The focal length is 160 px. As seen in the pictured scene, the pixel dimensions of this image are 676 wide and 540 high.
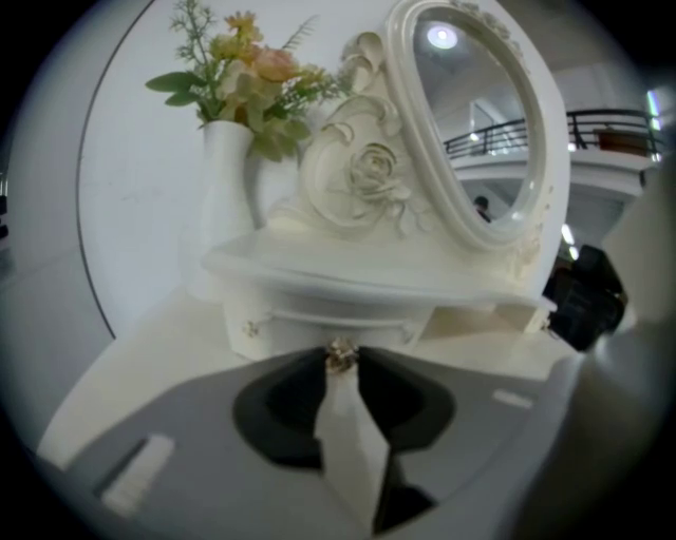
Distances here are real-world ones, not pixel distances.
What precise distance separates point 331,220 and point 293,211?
50 millimetres

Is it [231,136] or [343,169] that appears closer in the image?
[231,136]

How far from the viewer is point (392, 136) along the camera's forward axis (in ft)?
0.530

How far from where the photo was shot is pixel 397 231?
0.217m

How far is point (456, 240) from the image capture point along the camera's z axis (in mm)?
234

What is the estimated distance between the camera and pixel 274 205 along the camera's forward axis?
0.200 metres

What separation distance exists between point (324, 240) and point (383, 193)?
9.5 cm

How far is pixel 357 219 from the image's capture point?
0.200m

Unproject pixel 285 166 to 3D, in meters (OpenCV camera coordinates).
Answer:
(-0.074, -0.143, 0.189)

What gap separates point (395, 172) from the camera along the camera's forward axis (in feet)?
0.581

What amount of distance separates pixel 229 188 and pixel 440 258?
1.035ft

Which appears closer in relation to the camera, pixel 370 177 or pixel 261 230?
pixel 370 177

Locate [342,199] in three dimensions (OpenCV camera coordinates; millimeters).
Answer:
(4, -87, 187)

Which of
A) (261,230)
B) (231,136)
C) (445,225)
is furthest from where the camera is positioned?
(445,225)

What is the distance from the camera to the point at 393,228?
0.214 meters

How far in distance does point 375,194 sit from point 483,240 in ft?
0.749

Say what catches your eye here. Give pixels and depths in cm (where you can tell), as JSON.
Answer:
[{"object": "plain white vase", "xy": [228, 179], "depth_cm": 13.5}, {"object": "drawer knob", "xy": [340, 355]}]

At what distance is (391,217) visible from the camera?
0.207 m
